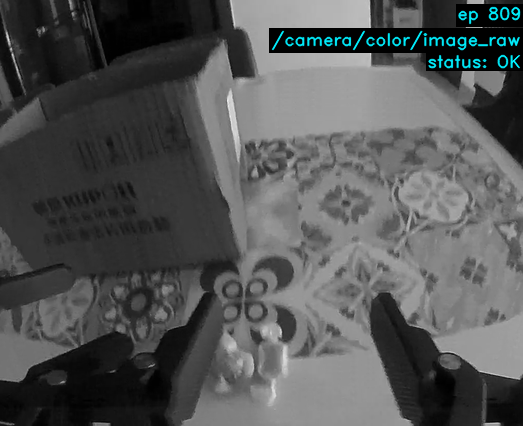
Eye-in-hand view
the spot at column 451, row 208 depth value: 26.1 centimetres
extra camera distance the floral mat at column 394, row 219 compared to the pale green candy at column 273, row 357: 8.3 centimetres
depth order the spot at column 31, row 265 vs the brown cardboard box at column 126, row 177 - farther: The spot at column 31, row 265
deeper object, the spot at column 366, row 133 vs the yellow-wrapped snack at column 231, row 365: The spot at column 366, row 133
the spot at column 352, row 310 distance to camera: 20.8 centimetres
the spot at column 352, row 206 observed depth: 28.6 centimetres
